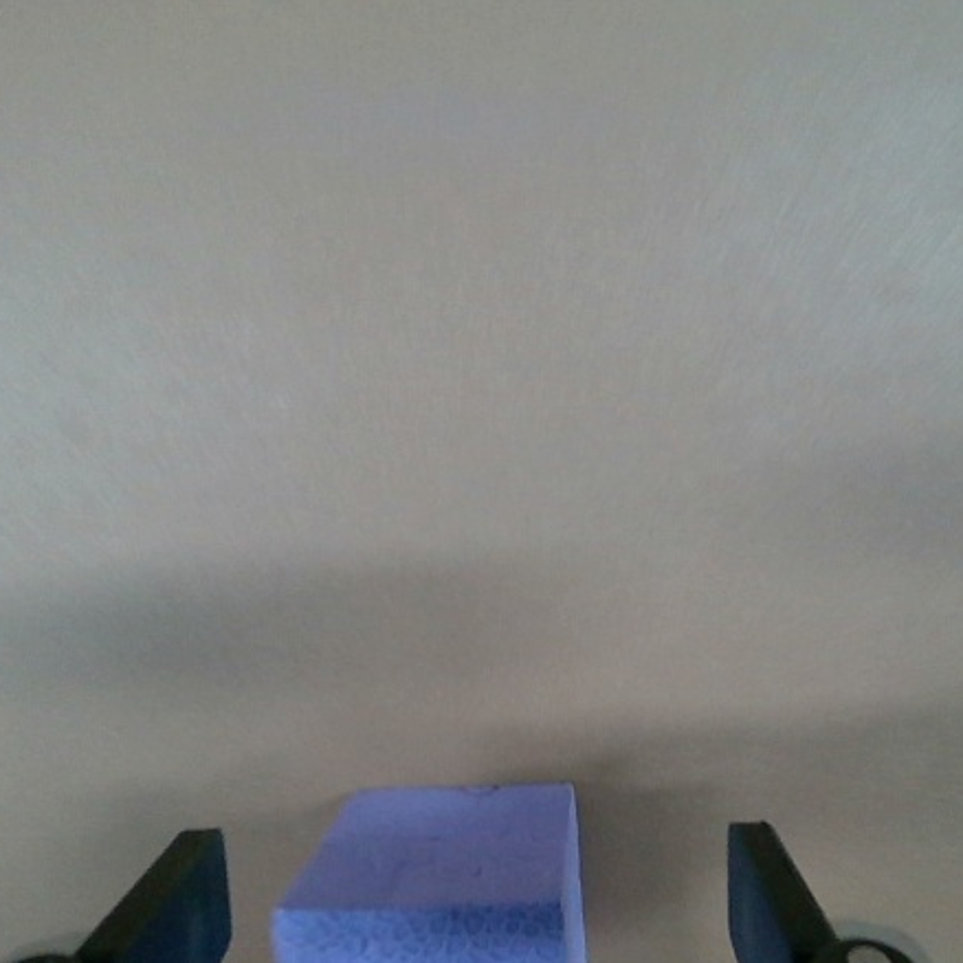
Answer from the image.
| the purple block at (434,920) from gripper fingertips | 1.8 centimeters. |
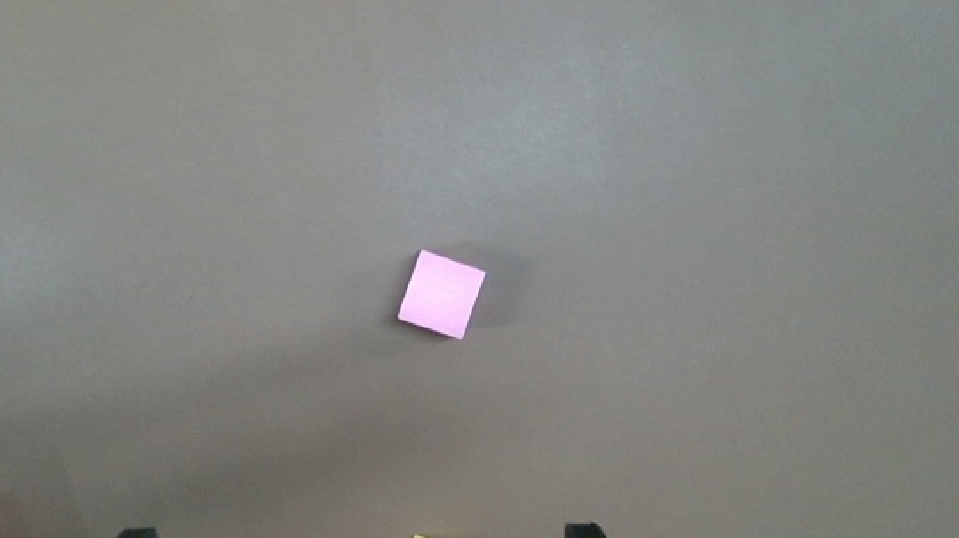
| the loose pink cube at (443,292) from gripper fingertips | 43.4 centimeters. |
